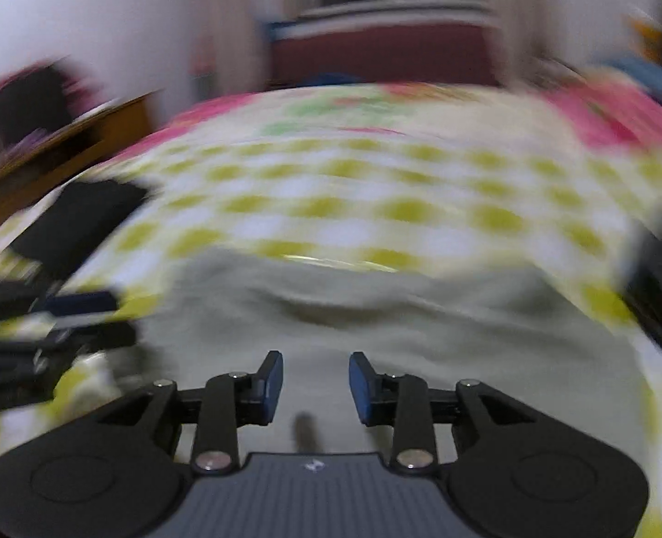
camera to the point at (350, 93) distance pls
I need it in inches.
Approximately 42.2 in.

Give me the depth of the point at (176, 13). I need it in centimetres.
Approximately 184.7 cm.

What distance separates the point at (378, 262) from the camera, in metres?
Approximately 0.320 m.

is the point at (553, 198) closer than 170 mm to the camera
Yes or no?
No.

